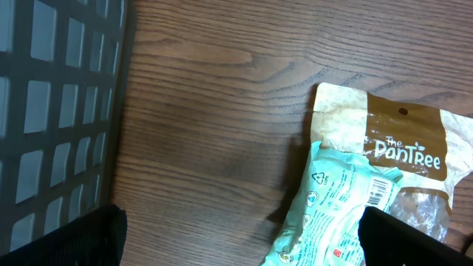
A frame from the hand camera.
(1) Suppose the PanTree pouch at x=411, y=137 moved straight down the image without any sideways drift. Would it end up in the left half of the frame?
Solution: no
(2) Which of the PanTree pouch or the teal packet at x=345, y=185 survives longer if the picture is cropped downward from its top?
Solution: the teal packet
